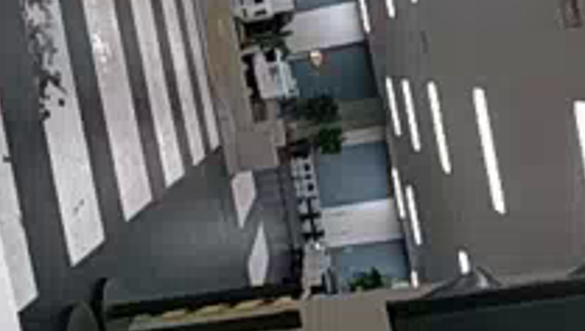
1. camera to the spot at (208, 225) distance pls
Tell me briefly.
Measured from the camera, the spot at (208, 225) is 5.15 m away.
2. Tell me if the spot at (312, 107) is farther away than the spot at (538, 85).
Yes.
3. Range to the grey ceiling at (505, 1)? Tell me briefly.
From the lens, the grey ceiling at (505, 1) is about 5.08 m away.
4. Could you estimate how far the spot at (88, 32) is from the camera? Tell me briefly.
The depth of the spot at (88, 32) is 3.00 m.
